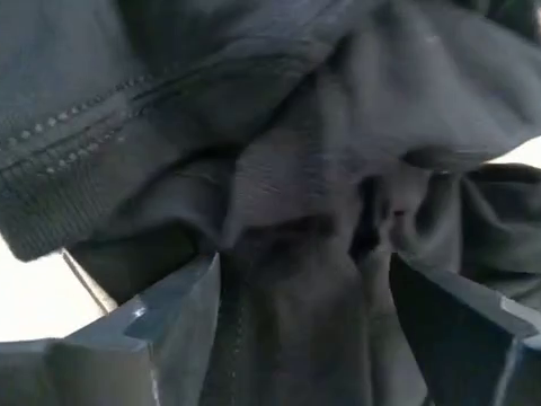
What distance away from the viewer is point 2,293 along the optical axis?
10.1cm

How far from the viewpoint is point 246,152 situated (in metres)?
0.077

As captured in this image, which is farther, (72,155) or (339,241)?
(339,241)

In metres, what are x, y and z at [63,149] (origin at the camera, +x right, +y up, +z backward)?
(-0.040, 0.010, -0.072)

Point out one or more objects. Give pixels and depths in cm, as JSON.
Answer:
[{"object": "black garment", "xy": [294, 169], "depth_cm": 7.7}]

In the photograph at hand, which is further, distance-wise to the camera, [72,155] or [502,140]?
[502,140]

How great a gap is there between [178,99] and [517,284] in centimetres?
13.7

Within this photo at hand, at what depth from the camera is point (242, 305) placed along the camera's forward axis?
95 mm

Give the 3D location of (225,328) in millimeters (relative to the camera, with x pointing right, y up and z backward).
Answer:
(-12, -33, -96)

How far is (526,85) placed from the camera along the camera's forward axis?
0.105m

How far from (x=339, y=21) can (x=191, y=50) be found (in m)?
0.031

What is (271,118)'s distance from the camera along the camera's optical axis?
79 mm

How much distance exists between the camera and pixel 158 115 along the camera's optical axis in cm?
8.0

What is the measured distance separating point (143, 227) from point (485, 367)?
0.243 ft

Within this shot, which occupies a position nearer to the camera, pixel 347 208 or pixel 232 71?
pixel 232 71

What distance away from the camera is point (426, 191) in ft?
0.427

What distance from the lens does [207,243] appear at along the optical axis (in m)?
0.087

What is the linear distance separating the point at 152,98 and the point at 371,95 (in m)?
0.047
